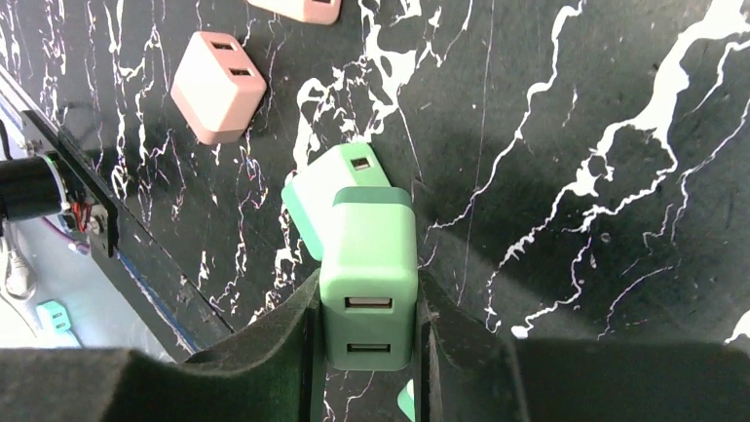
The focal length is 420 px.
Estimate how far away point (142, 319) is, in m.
0.442
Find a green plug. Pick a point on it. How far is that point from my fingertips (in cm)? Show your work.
Where the fingertips would meet: at (372, 278), depth ≈ 14.9 cm
Green plug: at (368, 252), depth ≈ 11.8 cm
Ahead = object depth - fingertip depth = 11.8 - 14.9 = -3.1 cm
Right of the fingertips ≈ 0.0 cm
Down from the fingertips ≈ -1.1 cm
Total distance = √(ahead² + right² + down²) = √((-3.1)² + 0.0² + (-1.1)²) = 3.3 cm
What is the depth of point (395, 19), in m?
0.171
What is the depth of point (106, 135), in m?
0.368
